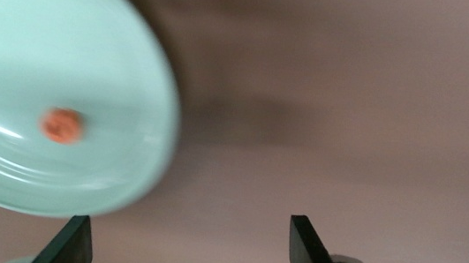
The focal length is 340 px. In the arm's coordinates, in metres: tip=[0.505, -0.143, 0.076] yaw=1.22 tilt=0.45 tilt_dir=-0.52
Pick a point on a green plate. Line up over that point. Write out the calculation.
Green plate: pixel (34, 37)
Where the gripper would land: (206, 124)
Error right in the picture ≈ -0.103 m
Error up in the picture ≈ 0.063 m
Picture right, in the arm's axes = (cos(yaw), sin(yaw)) = (cos(1.22), sin(1.22)) = (0.344, 0.939)
Picture up, in the arm's axes = (-sin(yaw), cos(yaw)) = (-0.939, 0.344)
Move = error right × picture right + error up × picture up = -0.103 × (0.344, 0.939) + 0.063 × (-0.939, 0.344) = (-0.095, -0.075) m
Goal = tip + move = (0.505, -0.143) + (-0.095, -0.075) = (0.410, -0.218) m
Length of the move = √((-0.095)² + (-0.075)²) = 0.121 m
Lined up before moving (within 0.02 m)? 0.121 ≥ 0.02, so no
